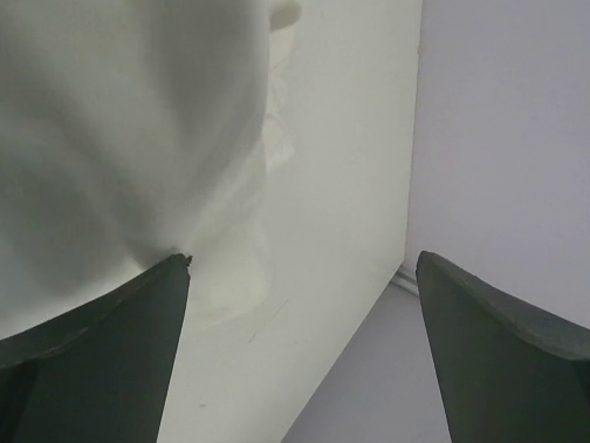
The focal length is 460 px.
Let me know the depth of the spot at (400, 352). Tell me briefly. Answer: Around 72.6 cm.
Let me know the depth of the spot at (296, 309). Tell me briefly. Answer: Around 45.8 cm.
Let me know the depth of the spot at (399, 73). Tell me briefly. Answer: Around 40.5 cm.
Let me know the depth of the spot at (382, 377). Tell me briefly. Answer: Around 70.9 cm.
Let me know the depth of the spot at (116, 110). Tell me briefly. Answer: Around 18.2 cm.
